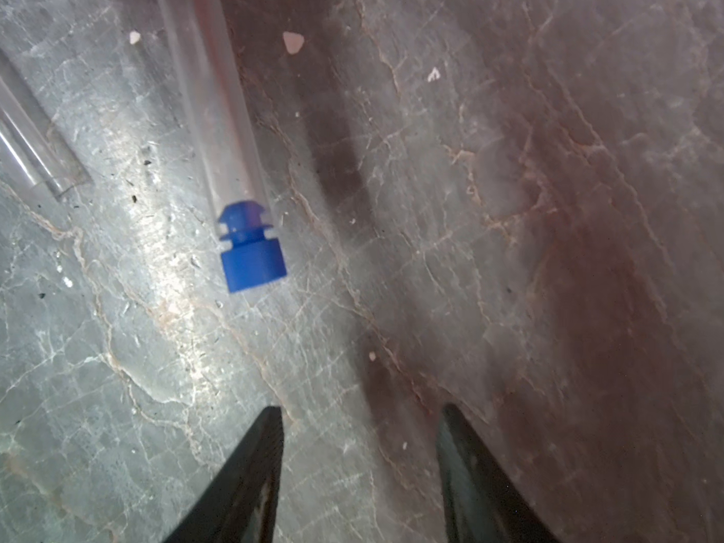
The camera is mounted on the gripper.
<question>how far r the fingers from the blue stopper at 253,259
A) 5.3 centimetres B) 8.7 centimetres C) 3.3 centimetres</question>
<answer>A</answer>
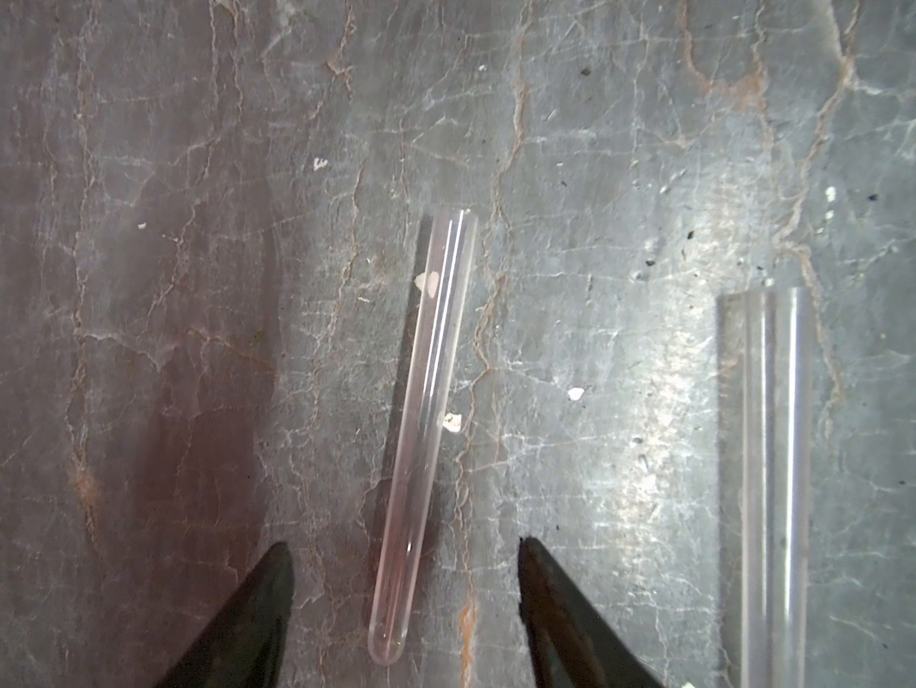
<question>how far r the fingers from the test tube at 778,311
A) 28.4 centimetres B) 13.6 centimetres C) 6.5 centimetres D) 59.4 centimetres</question>
<answer>B</answer>
